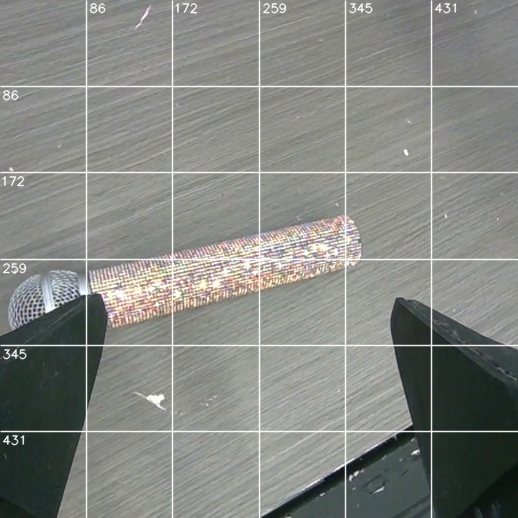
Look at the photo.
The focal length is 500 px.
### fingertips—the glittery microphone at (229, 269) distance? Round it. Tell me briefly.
Distance is 17 centimetres.

